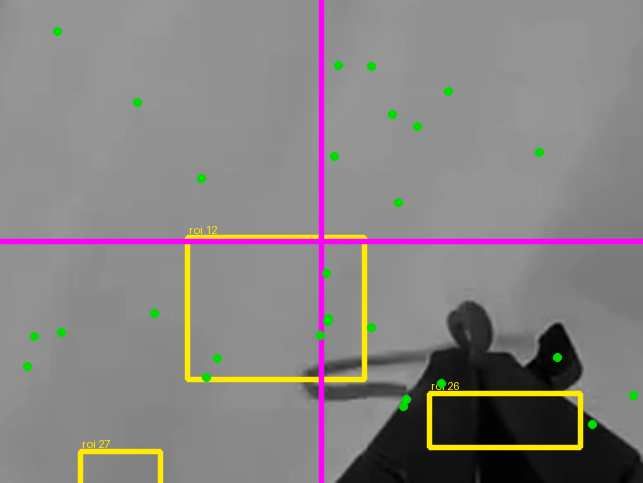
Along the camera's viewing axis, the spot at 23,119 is 0.327 m out.
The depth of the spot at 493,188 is 0.272 m.
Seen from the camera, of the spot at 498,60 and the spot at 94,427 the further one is the spot at 94,427.
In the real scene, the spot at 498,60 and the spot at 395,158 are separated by 0.049 m, point to point.
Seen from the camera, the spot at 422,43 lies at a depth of 0.279 m.
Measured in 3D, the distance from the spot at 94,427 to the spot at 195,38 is 0.156 m.
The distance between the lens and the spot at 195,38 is 0.305 m.
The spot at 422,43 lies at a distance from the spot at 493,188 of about 0.057 m.
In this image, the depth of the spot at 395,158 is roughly 0.282 m.
